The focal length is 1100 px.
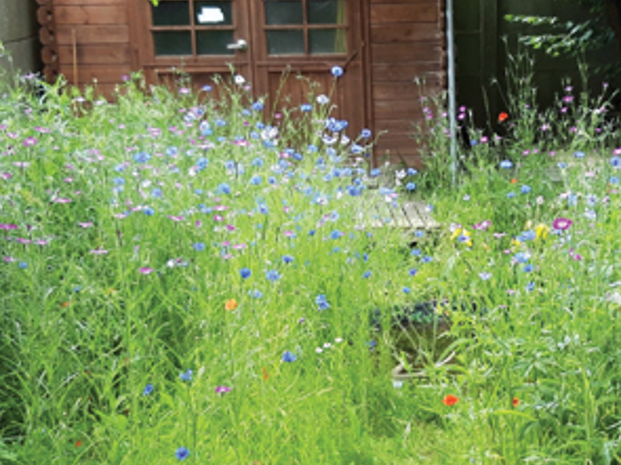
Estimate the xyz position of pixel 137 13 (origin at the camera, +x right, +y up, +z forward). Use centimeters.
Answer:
(-134, 172, 899)

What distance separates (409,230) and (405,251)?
0.21m

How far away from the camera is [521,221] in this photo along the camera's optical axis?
607 cm

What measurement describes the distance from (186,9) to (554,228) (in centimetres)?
575

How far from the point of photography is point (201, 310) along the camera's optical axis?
4.05 meters

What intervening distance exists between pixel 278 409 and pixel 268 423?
2.5 inches

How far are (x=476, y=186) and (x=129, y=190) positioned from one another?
2.57 meters

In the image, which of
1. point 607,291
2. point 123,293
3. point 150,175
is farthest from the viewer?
point 150,175

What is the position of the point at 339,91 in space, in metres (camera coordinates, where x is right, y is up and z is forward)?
(0.25, 1.14, 8.98)

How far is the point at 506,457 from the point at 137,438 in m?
1.10

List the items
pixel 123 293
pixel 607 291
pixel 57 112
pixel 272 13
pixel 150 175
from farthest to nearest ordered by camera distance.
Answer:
pixel 272 13
pixel 57 112
pixel 150 175
pixel 123 293
pixel 607 291

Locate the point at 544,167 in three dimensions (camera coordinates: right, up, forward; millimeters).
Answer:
(1420, 399, 6618)

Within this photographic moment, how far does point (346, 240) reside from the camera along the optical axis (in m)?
4.70

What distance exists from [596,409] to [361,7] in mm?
6180

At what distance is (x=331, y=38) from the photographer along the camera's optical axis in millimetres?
8928

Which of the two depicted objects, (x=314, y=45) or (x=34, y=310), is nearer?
(x=34, y=310)

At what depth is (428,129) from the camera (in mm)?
8828

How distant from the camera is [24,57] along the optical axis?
9127mm

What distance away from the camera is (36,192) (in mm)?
4429

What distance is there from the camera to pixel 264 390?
11.8ft

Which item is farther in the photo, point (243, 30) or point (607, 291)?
point (243, 30)

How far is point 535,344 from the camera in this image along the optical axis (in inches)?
130

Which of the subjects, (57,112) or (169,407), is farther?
(57,112)
